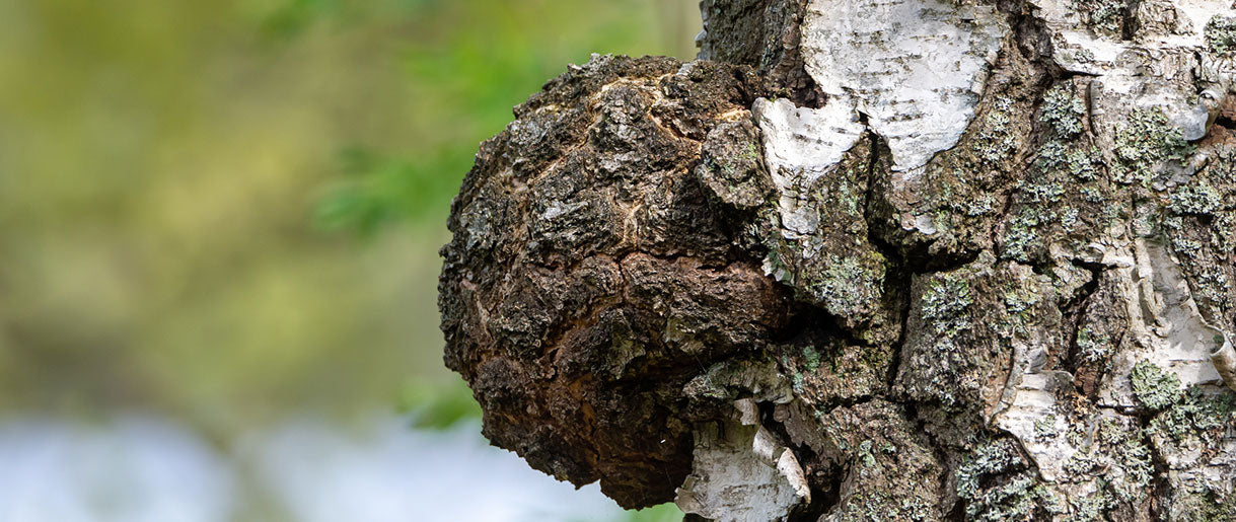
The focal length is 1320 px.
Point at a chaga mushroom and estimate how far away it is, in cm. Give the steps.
Pixel: (610, 269)
Endpoints: (563, 476), (655, 61)
Size in the image = sqrt((655 - 563)^2 + (476 - 61)^2) = 425 px
Real size ≈ 23.0 cm
Depth = focal length * real size / size in the image = 1320 * 23.0 / 425 = 71.4 cm
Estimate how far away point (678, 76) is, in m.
0.722
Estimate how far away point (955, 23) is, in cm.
70.2
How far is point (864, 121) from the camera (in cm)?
69.8
